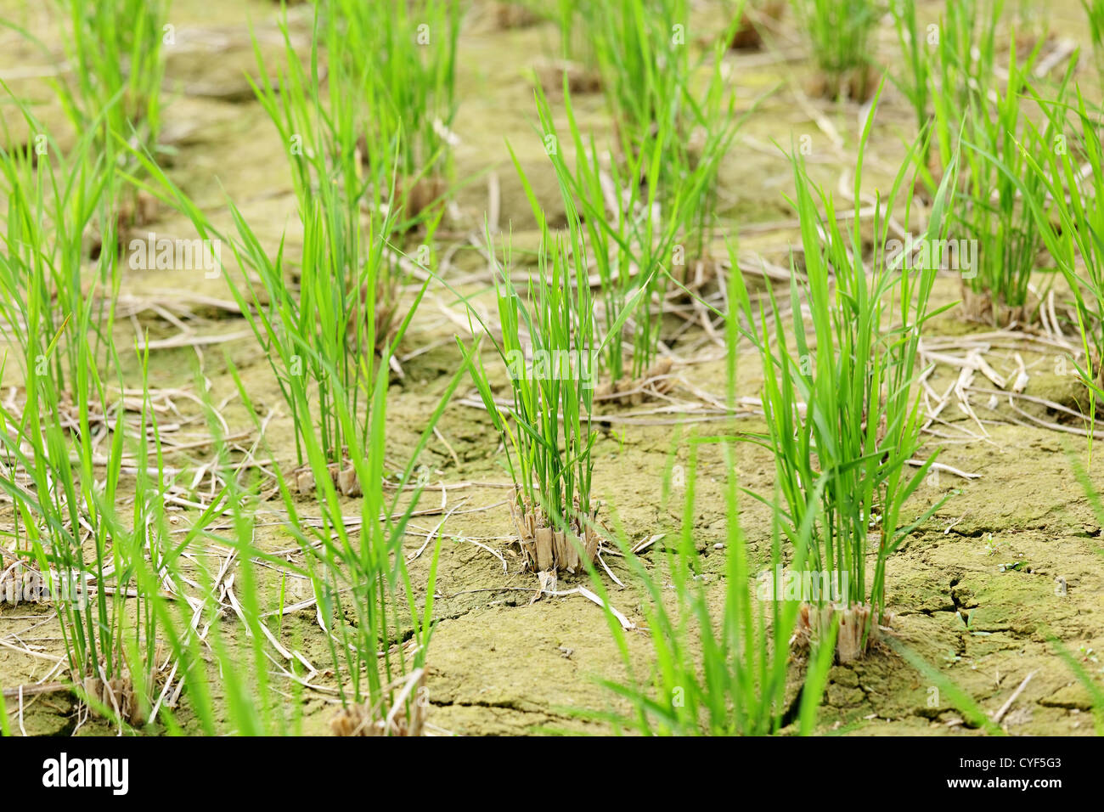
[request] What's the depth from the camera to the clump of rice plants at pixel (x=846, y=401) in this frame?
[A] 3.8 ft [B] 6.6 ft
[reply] A
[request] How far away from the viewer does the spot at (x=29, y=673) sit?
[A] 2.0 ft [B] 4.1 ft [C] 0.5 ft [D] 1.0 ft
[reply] B
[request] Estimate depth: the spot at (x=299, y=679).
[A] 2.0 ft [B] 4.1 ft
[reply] B
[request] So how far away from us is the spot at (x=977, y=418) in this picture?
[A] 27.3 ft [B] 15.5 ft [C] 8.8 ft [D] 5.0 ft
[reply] D
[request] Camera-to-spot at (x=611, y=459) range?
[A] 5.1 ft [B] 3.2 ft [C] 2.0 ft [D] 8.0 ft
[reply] A
